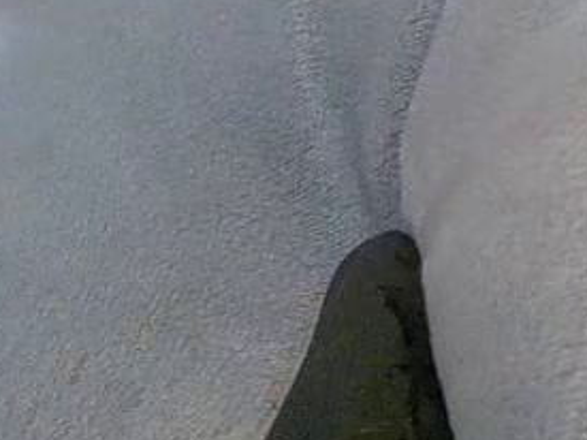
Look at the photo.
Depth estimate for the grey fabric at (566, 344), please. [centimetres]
The camera is 5.9 centimetres from the grey fabric at (566, 344).
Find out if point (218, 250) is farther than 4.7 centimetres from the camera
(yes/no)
yes
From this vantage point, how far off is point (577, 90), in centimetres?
It's 6.9 centimetres away.
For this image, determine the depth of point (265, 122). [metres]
About 0.114 metres.
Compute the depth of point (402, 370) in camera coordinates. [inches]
Somewhere near 2.5 inches.
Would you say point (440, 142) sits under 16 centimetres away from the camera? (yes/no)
yes
